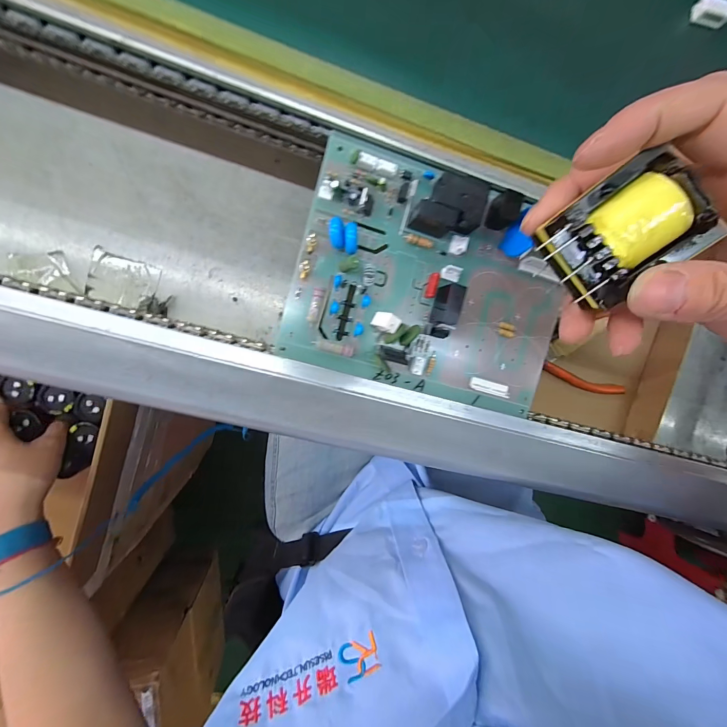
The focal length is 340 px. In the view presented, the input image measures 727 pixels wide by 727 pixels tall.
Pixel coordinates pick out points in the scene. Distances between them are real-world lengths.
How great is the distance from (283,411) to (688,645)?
0.229 metres

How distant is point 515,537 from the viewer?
22.0 centimetres

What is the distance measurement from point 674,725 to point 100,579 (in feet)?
1.962

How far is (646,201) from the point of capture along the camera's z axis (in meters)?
0.119

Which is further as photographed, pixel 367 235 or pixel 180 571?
pixel 180 571

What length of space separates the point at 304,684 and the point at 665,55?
497mm

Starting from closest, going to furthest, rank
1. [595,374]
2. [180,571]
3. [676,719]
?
[676,719], [595,374], [180,571]

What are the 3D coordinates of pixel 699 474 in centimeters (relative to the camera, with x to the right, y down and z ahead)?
(27.1, 8.9, 27.4)

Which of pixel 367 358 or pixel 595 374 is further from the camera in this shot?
pixel 595 374

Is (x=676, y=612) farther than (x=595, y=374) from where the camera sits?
No

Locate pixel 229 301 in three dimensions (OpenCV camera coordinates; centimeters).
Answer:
(-12.2, -5.6, 30.7)

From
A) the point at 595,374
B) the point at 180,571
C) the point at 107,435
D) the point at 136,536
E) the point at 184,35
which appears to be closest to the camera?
the point at 184,35

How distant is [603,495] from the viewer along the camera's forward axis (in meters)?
0.256

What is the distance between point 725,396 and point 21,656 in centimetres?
73.4

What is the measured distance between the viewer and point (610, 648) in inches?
6.67

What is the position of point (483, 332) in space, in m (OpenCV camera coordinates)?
(0.084, -0.022, 0.237)

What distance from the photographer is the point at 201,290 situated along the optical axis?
302 mm

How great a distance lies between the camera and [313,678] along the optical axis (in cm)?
19.3

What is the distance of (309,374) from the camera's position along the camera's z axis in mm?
215

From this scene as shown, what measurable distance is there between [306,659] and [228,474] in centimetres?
91.2

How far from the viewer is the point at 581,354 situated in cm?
41.4

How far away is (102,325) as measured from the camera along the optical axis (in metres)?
0.197

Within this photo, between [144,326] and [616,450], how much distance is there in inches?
13.24
